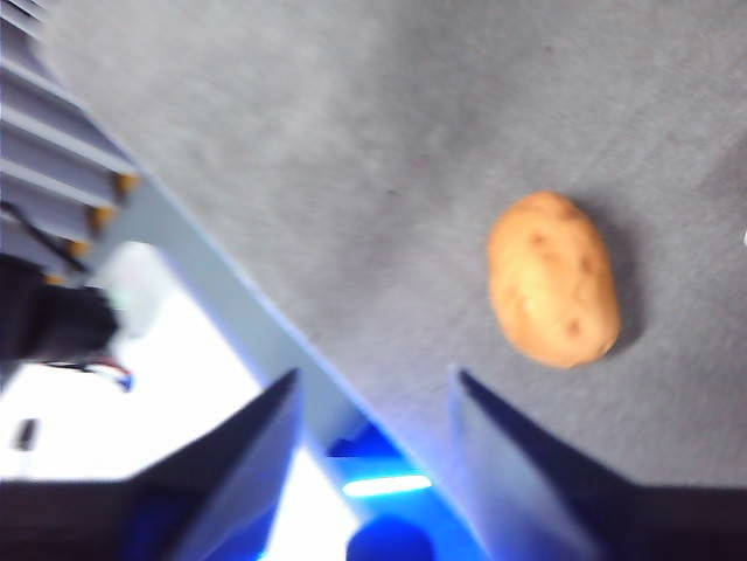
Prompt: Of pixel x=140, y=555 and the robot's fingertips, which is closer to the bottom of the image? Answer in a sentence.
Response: Pixel x=140, y=555 is nearer the bottom of the image than the robot's fingertips.

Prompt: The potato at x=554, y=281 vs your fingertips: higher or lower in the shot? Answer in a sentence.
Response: In the shot, the potato at x=554, y=281 appears higher than the fingertips.

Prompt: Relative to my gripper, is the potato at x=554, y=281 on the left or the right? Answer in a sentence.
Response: In this image, the potato at x=554, y=281 sits on the gripper's right.

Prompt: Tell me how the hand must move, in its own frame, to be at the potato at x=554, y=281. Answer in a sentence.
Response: In gripper coordinates, the offset from the fingertips to the potato at x=554, y=281 is 8.6 cm to the right, 2.4 cm down and 12.9 cm forward.

